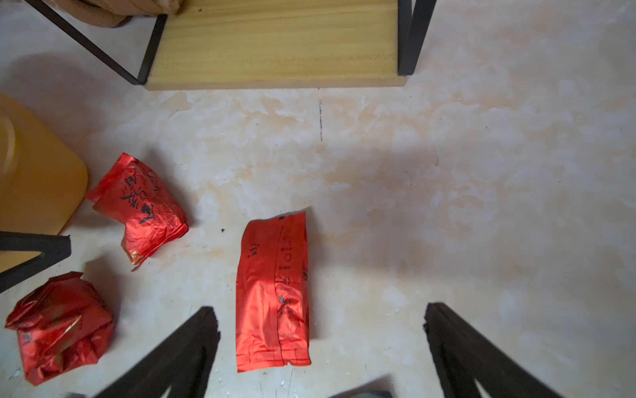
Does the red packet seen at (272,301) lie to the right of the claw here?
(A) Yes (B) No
B
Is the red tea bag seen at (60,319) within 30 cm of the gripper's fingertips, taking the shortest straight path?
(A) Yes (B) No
A
